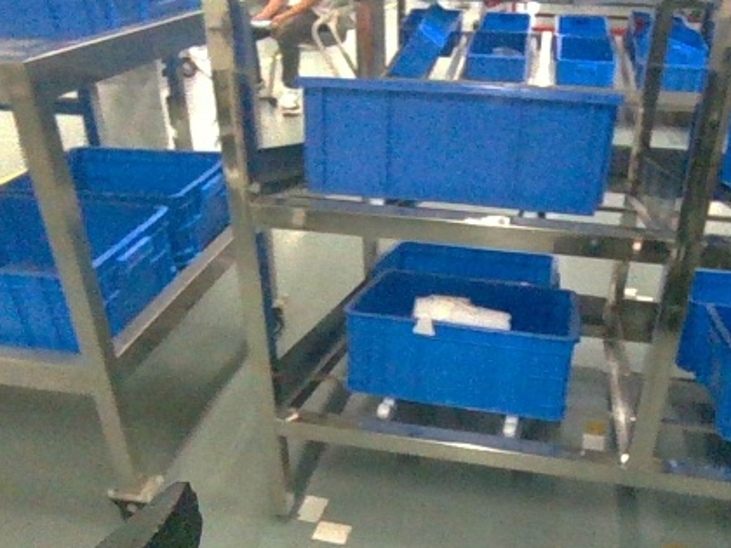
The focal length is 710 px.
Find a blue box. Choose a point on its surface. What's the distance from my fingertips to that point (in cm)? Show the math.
Where the fingertips would meet: pixel (493, 492), depth: about 10.0 cm
Blue box: pixel (472, 367), depth: about 127.5 cm
Ahead = object depth - fingertip depth = 127.5 - 10.0 = 117.5 cm
Right of the fingertips: about 6.4 cm
Down from the fingertips: about 4.1 cm
Total distance = sqrt(ahead^2 + right^2 + down^2) = sqrt(117.5^2 + 6.4^2 + 4.1^2) = 117.7 cm
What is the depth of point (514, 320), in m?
1.528
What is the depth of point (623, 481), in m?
1.187
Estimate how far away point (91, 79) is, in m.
1.072
